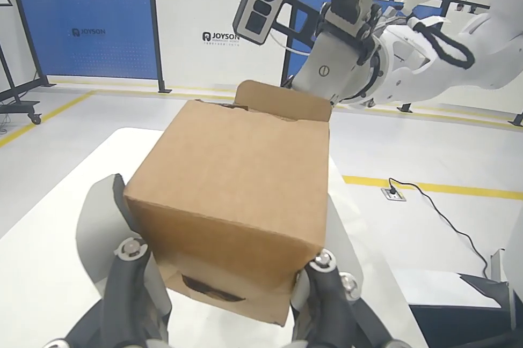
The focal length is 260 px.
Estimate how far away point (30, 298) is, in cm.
30.4
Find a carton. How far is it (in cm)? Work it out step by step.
Pixel: (234, 186)
Endpoints: (141, 163), (325, 221)
Span in the image = sqrt((325 - 141)**2 + (221 - 163)**2) = 193 px
True span ~ 7.5 cm
Distance from the camera = focal length * true span / span in the image = 260 * 7.5 / 193 = 10.1 cm
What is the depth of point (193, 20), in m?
2.65
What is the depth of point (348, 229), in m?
0.46
